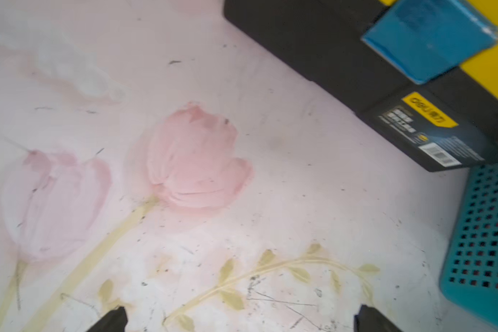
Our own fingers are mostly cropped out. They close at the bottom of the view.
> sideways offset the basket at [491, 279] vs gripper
right 24.8 cm
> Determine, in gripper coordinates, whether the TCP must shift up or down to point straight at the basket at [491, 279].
down
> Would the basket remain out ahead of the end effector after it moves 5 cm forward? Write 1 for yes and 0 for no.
1
